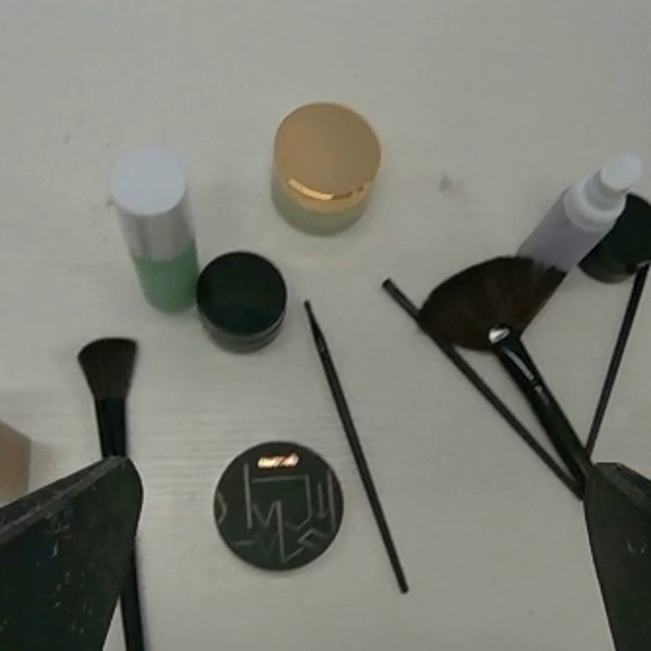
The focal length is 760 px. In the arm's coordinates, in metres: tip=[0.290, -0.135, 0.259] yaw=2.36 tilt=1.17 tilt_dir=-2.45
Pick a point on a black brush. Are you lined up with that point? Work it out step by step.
Black brush: pixel (486, 304)
Spot straight below the gripper: (281, 551)
Gap right in the picture ≈ 0.109 m
Gap up in the picture ≈ 0.137 m
Picture right, in the arm's axes = (cos(yaw), sin(yaw)) = (cos(2.36), sin(2.36)) = (-0.710, 0.704)
Picture up, in the arm's axes = (-sin(yaw), cos(yaw)) = (-0.704, -0.710)
Move = gap right · picture right + gap up · picture up = 0.109 · (-0.710, 0.704) + 0.137 · (-0.704, -0.710) = (-0.174, -0.021) m
Goal = tip + move = (0.290, -0.135) + (-0.174, -0.021) = (0.116, -0.156) m
Distance to move = √((-0.174)² + (-0.021)²) = 0.175 m
Lined up (within 0.02 m)? 0.175 ≥ 0.02, so no
